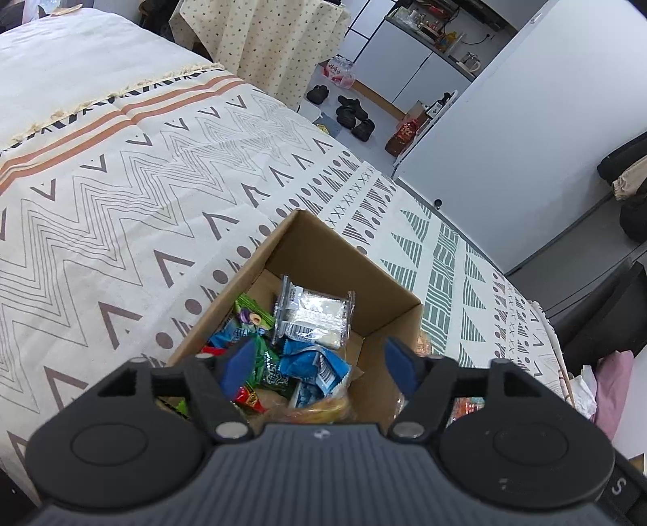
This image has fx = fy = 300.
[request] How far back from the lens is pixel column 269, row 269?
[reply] Approx. 31.4cm.
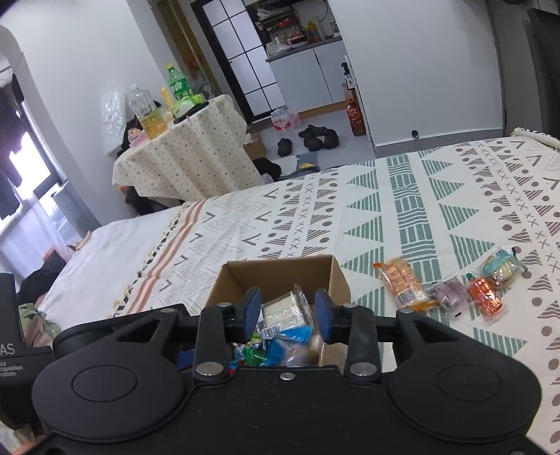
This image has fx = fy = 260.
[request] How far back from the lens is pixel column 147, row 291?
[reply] Approx. 53.9cm.
